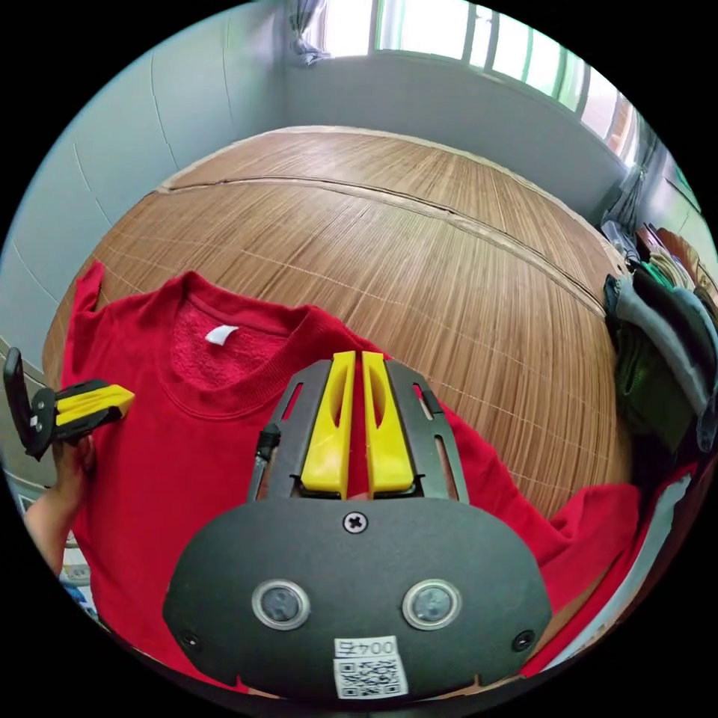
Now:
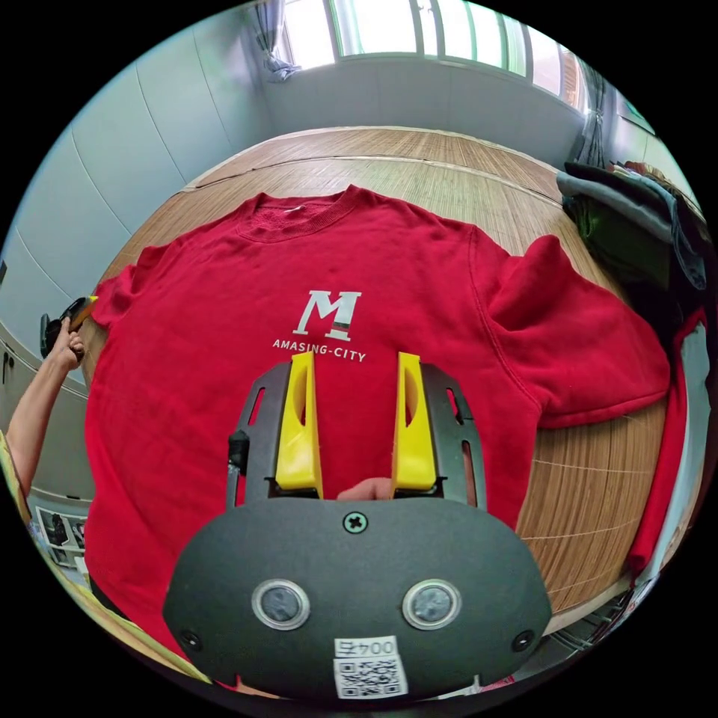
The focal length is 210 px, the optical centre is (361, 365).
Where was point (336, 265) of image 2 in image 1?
hidden
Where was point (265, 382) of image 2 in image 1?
moved
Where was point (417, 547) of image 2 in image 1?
on the gripper
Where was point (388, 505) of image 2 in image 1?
on the gripper
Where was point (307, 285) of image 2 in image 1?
hidden
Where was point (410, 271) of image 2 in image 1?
hidden
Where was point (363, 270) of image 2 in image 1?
hidden
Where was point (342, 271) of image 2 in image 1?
hidden
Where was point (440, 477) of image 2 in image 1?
on the gripper
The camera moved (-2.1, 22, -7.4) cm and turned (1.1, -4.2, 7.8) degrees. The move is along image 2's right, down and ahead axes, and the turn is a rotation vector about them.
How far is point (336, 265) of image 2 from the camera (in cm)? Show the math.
Same point in image 1: hidden, so can't triangulate
Estimated depth ≈ 19.8 cm
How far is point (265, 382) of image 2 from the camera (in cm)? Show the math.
Same point in image 1: it moved, so can't triangulate
Estimated depth ≈ 9.2 cm
